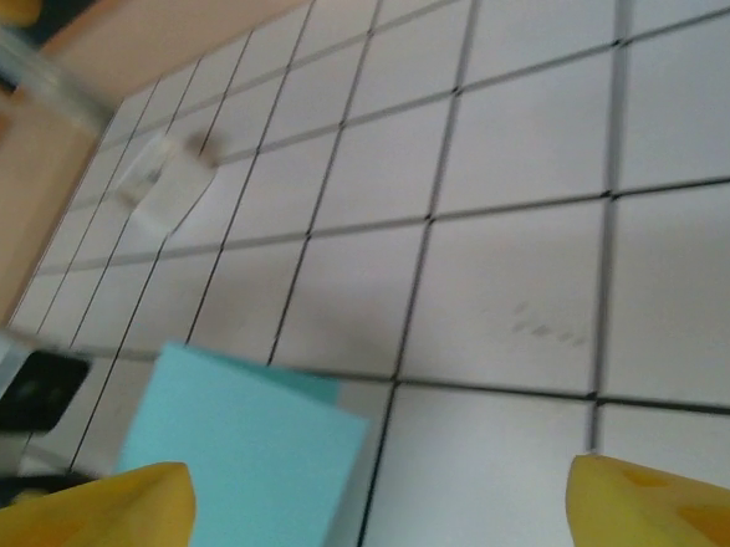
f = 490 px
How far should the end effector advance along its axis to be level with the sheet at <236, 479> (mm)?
Still 83 mm.
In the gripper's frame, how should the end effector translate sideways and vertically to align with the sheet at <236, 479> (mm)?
You'd move 57 mm left and 86 mm down.
